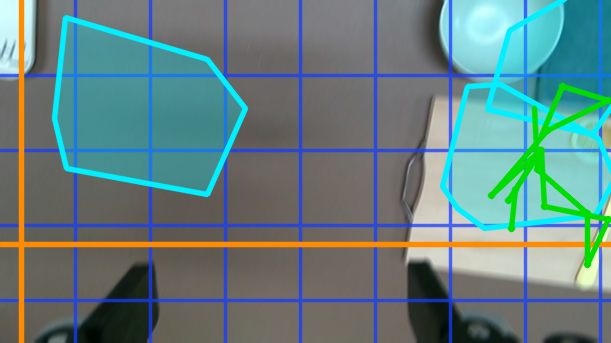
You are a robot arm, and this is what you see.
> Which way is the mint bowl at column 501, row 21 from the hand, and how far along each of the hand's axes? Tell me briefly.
9 inches to the right, 5 inches up and 14 inches forward.
